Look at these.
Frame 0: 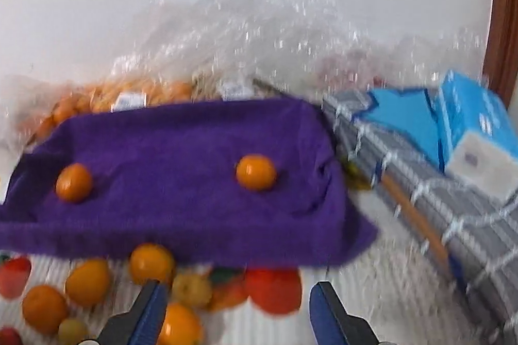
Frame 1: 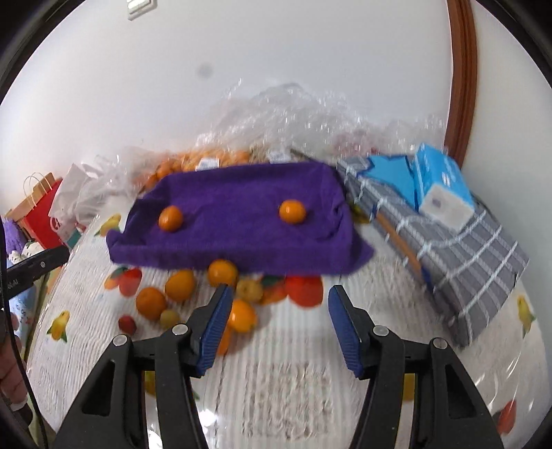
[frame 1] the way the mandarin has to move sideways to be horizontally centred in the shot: right.
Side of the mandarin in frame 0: left.
